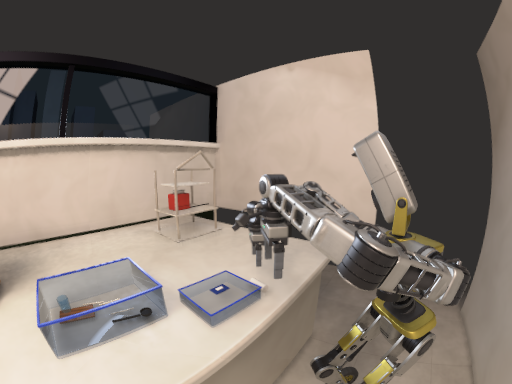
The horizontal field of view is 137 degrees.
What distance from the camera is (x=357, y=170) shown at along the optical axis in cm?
173.5

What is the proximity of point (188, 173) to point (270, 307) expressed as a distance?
2030mm

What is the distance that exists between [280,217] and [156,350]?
0.557 meters

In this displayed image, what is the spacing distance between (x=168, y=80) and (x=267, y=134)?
1294 mm

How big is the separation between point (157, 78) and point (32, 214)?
6.059 feet

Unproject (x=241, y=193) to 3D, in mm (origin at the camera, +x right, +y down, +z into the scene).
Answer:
(-174, 18, 2562)

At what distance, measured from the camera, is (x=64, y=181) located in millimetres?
1323

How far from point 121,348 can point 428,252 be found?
914 mm

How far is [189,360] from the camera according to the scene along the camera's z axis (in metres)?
0.460

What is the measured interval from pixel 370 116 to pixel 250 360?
1.934 m

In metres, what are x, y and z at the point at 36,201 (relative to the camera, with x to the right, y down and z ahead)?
(-1.831, 0.079, 1.105)

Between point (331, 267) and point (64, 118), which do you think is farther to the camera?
point (331, 267)

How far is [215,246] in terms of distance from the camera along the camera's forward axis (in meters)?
1.407

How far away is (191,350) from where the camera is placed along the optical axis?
502 mm

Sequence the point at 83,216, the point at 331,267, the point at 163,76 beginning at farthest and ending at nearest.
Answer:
the point at 331,267
the point at 163,76
the point at 83,216

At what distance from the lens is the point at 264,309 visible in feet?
2.413

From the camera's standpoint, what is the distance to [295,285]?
90.8cm

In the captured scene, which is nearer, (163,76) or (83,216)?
(83,216)

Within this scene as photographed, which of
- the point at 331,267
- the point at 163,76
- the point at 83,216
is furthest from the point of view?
the point at 331,267

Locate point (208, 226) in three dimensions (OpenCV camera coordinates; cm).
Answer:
(-42.0, 30.5, 184.4)

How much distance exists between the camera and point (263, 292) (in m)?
0.858

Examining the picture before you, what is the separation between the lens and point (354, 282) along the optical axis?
0.920 feet

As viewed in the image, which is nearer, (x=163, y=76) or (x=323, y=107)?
(x=323, y=107)
